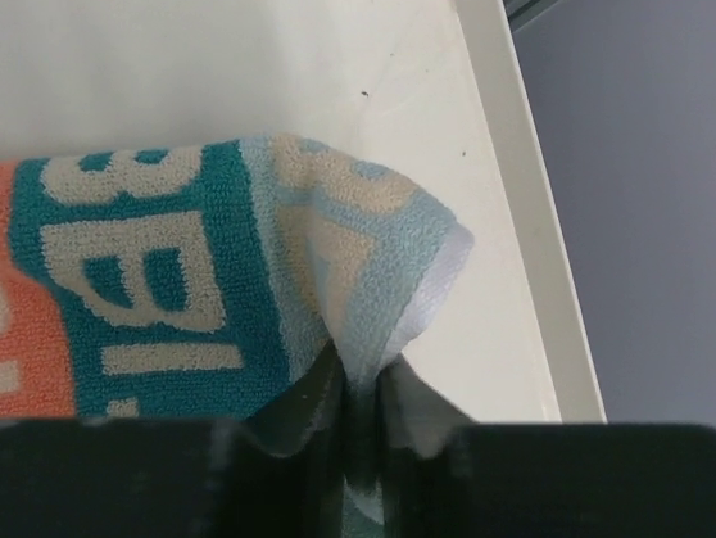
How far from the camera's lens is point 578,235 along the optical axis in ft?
0.909

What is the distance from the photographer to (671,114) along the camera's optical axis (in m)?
0.214

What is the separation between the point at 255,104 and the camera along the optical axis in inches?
7.99

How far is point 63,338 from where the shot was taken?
162 millimetres

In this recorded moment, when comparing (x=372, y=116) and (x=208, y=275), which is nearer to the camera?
(x=208, y=275)

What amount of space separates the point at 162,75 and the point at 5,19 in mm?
50

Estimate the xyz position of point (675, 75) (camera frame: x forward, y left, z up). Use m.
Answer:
(0.207, -0.140, 0.085)

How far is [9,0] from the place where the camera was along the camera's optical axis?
6.47 inches

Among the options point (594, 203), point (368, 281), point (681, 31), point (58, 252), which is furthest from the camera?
point (594, 203)

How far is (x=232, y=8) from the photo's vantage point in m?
0.198

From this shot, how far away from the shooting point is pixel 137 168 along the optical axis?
0.154 m

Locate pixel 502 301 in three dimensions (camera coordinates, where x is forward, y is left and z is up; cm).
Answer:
(25.6, -7.9, -1.6)

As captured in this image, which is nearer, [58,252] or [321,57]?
[58,252]

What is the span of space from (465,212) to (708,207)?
108 millimetres

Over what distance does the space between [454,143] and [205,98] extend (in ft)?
0.398

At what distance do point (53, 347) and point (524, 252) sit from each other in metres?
0.216

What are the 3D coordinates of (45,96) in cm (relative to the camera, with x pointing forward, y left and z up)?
(17.0, 10.9, 6.0)

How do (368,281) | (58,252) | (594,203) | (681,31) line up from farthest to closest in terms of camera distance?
1. (594,203)
2. (681,31)
3. (58,252)
4. (368,281)

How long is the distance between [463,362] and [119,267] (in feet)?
0.545

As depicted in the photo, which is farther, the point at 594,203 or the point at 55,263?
the point at 594,203

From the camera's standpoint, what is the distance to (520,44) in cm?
27.1

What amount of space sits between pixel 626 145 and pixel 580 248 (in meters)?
0.064

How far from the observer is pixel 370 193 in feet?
0.424
